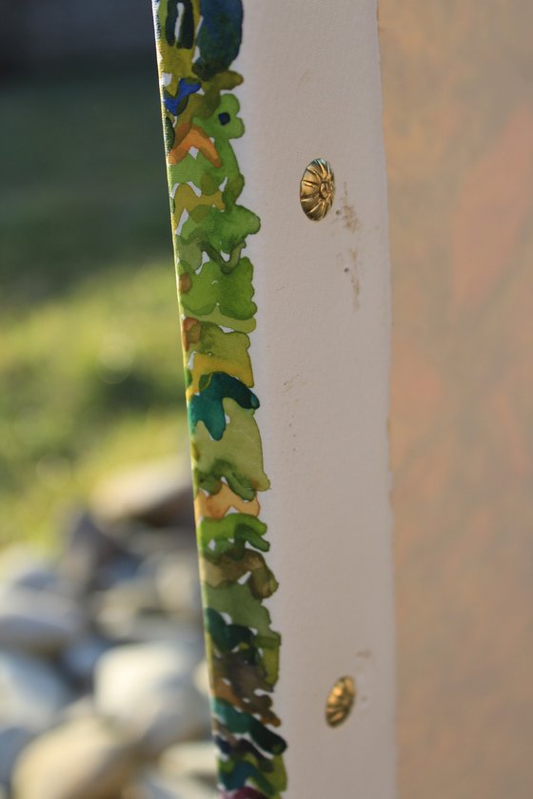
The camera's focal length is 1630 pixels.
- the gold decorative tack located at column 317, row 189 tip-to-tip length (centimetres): 1
